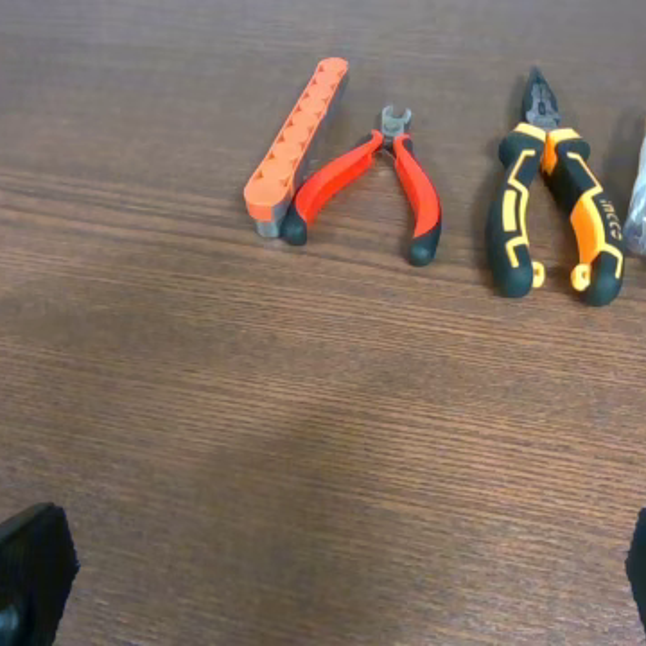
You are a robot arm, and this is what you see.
Is the orange-and-black pliers at <347, 167> misaligned with the gripper's pointing axis by more than 4cm?
Options: No | Yes

No

Is it true that advancing the gripper 48cm would make its fingertips overshoot the orange-and-black pliers at <347, 167>?
Options: Yes | No

Yes

